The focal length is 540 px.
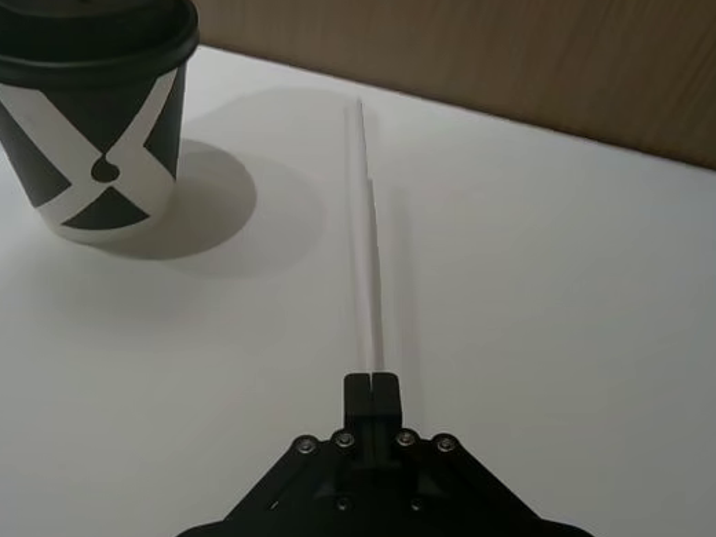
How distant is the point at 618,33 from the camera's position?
342 millimetres

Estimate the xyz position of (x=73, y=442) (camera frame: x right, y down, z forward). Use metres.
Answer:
(-0.096, 0.059, 0.178)

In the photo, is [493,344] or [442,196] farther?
[442,196]

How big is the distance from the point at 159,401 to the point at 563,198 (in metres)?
0.23

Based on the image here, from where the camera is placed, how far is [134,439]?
182 mm

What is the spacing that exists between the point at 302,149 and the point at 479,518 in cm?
22.1

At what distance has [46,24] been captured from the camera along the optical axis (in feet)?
0.52

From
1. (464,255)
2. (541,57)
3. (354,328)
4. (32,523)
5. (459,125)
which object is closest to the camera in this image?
(32,523)

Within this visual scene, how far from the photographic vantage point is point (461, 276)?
25.2 centimetres

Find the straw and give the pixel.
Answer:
(368, 234)

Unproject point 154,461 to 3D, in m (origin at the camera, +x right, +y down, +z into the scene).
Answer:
(-0.068, 0.065, 0.178)

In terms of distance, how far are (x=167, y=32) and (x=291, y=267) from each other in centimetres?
10.6

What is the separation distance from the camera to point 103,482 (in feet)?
0.56

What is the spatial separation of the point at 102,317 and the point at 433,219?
15.8 cm

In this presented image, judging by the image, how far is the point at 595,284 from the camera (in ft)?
0.85

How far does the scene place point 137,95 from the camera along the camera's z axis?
18.8 centimetres

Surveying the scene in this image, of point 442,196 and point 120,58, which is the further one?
point 442,196

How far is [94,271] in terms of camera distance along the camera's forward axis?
0.22 m
